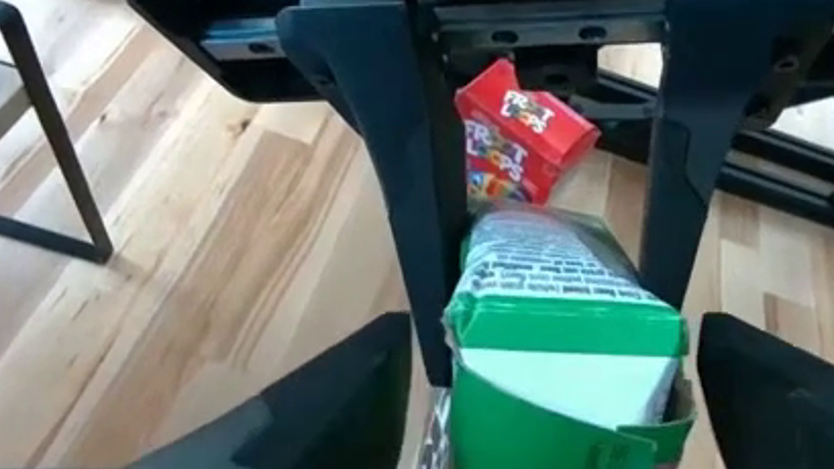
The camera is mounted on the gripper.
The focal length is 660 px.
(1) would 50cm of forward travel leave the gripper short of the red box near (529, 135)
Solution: no
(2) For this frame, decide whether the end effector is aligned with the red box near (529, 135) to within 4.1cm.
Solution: yes
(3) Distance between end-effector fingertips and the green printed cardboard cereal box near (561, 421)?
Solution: 0.031m
